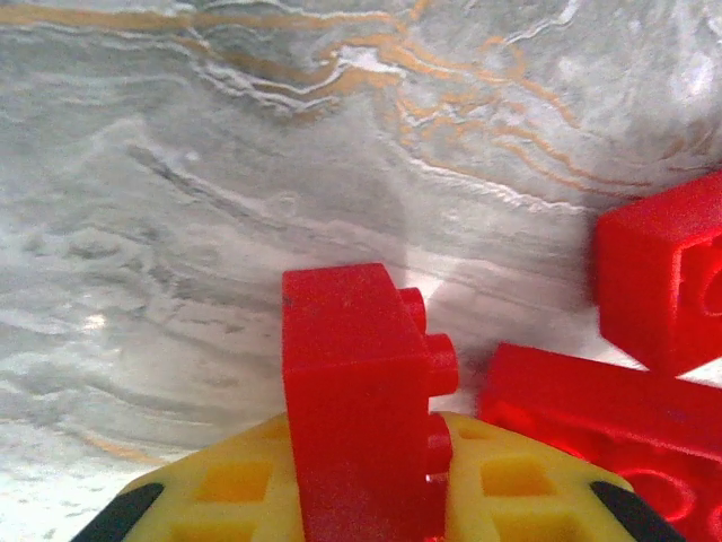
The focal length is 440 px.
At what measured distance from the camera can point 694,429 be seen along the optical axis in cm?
8.6

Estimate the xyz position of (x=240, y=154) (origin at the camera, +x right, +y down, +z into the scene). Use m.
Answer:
(-0.021, -0.019, 0.072)

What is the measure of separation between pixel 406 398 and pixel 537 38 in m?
0.067

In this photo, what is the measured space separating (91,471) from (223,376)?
33 mm

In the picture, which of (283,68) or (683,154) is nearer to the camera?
(283,68)

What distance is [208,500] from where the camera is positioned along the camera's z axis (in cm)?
6.1

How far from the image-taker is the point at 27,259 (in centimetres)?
7.0

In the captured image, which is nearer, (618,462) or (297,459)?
(297,459)

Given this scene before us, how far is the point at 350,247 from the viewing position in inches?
3.32

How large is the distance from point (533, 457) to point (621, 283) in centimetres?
4.6

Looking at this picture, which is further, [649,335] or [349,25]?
[649,335]

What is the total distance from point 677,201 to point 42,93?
0.379 feet

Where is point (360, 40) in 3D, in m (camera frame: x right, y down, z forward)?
(-0.001, -0.037, 0.071)

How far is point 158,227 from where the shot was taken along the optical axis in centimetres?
7.3

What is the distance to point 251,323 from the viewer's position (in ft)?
0.278

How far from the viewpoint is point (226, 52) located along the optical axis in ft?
0.218

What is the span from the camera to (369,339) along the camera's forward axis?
6.2 centimetres

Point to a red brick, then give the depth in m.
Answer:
(358, 374), 0.058 m
